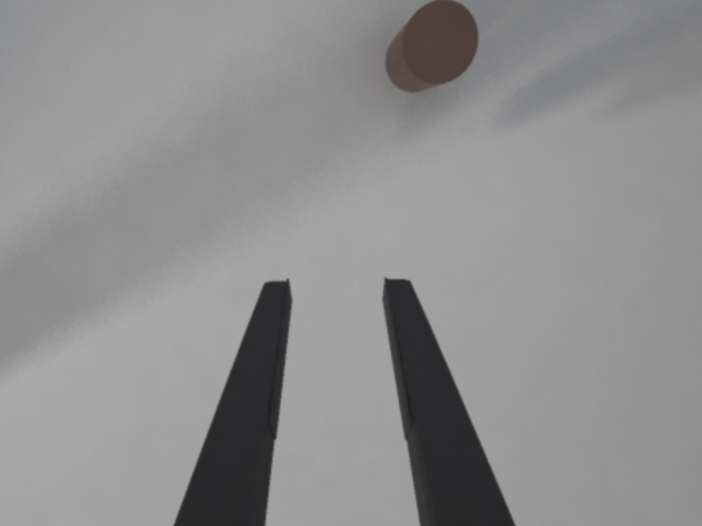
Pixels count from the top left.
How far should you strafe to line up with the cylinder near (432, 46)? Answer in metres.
right 0.029 metres
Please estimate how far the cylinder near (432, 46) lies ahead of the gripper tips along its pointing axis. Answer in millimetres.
~46 millimetres
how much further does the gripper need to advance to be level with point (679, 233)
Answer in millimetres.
~50 millimetres
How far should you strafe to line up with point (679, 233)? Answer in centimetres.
right 15.9 centimetres
